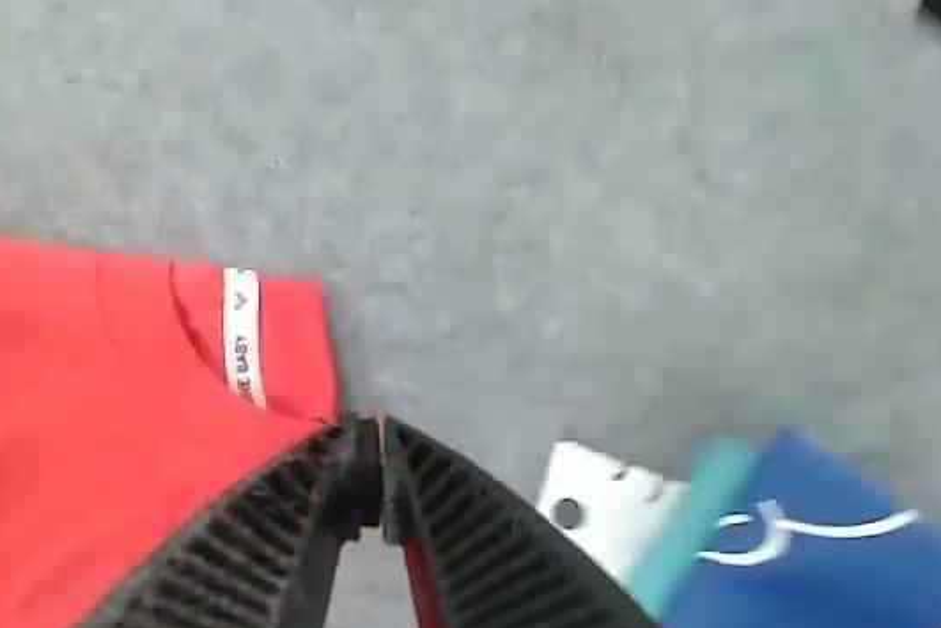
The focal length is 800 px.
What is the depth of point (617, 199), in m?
0.280
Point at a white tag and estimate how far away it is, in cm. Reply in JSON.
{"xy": [605, 508], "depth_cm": 25.4}
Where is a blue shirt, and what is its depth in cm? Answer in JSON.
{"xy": [863, 625], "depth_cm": 21.4}
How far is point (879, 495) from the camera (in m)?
0.228
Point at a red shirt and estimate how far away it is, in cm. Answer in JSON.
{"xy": [29, 428], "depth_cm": 24.4}
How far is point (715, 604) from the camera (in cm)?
21.3
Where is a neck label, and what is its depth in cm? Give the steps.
Pixel: (241, 339)
Edges: (238, 269), (245, 399)
Size in the image = √((245 − 238)² + (399 − 269)²) = 130 px
Real size ≈ 4.1 cm
Distance = focal length × real size / size in the image = 800 × 4.1 / 130 = 25.2 cm
